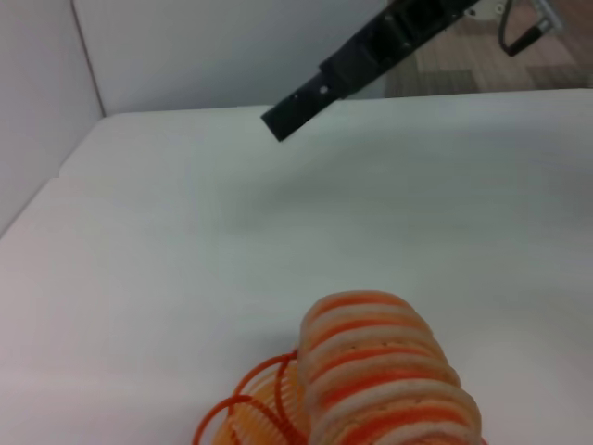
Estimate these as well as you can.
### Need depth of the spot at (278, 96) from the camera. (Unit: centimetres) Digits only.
69.5

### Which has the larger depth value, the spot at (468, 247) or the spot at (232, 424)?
spot at (468, 247)

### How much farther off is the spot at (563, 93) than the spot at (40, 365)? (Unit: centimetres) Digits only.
24.4

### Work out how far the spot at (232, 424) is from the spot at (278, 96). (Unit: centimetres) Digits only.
49.3

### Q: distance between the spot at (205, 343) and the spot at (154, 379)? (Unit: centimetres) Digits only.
3.9

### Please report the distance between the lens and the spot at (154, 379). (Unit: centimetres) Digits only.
35.2

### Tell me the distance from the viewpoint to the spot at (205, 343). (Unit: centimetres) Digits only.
37.2

